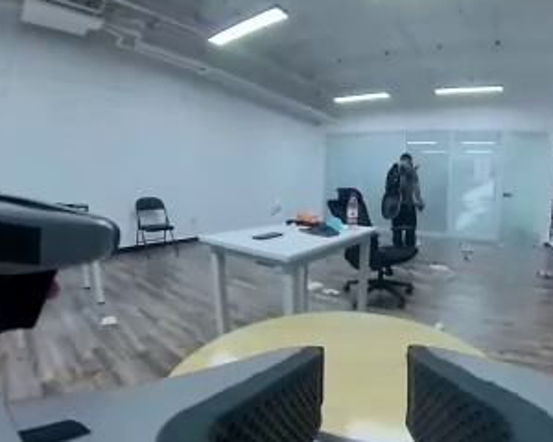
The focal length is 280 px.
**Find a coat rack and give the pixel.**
No coat rack in this image.

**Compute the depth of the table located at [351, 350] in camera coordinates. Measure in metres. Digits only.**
0.54

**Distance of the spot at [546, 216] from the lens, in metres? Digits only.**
3.75

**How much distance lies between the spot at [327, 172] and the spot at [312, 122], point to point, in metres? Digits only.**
1.34

